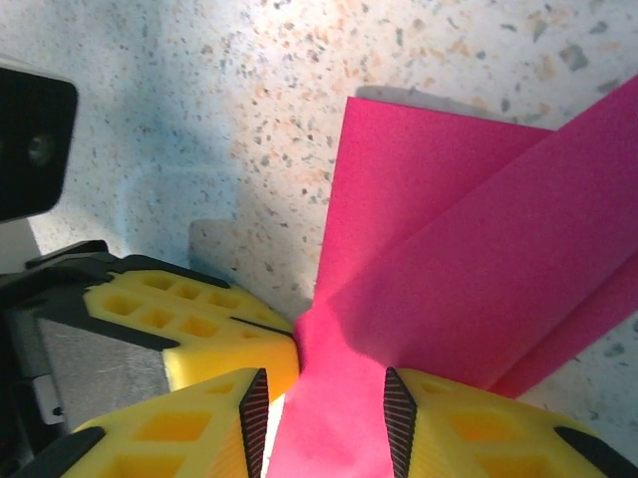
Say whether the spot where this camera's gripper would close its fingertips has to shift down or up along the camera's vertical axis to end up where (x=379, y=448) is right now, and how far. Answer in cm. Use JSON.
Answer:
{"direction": "down", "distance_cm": 2.3}

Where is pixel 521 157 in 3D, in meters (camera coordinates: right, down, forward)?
(0.037, -0.016, 0.072)

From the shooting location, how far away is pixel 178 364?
3.78 inches

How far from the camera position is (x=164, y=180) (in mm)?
167

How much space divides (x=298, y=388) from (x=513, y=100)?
0.100 meters

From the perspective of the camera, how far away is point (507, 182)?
7.4 centimetres

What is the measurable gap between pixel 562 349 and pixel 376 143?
58 mm

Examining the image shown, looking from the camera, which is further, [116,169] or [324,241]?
[116,169]

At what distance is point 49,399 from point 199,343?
0.156ft

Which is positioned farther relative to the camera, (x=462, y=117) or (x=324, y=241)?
(x=324, y=241)

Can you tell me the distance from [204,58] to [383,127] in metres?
0.078

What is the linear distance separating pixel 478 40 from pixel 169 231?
0.466ft

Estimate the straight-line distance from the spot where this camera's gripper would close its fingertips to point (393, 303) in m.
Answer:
0.026

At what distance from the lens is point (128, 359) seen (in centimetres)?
9.7

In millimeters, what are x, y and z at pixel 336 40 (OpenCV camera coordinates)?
(4, -51, 98)

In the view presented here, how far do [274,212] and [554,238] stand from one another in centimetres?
8.0

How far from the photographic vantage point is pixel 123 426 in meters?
0.063

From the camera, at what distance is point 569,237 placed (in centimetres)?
6.9

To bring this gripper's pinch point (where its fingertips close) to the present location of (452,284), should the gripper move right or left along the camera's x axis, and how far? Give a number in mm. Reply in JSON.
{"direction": "right", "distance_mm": 27}

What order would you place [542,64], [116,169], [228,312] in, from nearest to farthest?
[542,64] → [228,312] → [116,169]

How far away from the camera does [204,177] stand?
14.7 cm

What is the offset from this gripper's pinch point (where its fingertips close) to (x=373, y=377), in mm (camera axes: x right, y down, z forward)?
(13, 2, 12)

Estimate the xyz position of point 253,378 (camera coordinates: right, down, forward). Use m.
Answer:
(-0.014, 0.029, 0.082)

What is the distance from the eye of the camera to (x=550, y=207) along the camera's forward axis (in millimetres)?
70

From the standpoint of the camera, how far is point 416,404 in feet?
0.228

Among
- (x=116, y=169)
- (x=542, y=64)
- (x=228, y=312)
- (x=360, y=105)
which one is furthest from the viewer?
(x=116, y=169)

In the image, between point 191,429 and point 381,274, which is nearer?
point 191,429
